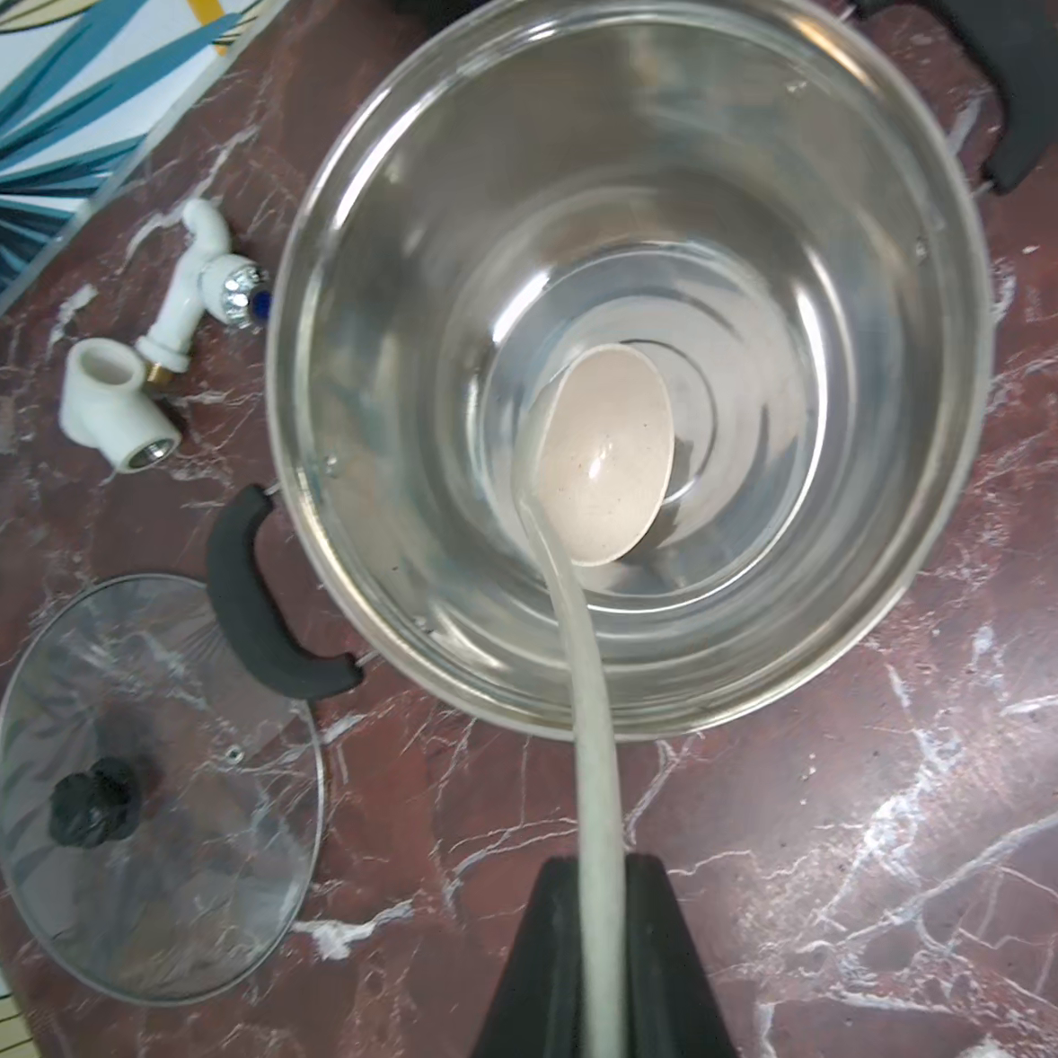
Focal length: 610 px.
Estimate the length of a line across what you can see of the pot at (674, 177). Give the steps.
Physical size: about 25.8 cm
Edges: (268, 369), (991, 369)
Size in pixels = 991 - 268 = 723 px
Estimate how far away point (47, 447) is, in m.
0.41
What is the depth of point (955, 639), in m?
0.30
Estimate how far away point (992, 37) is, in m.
0.19
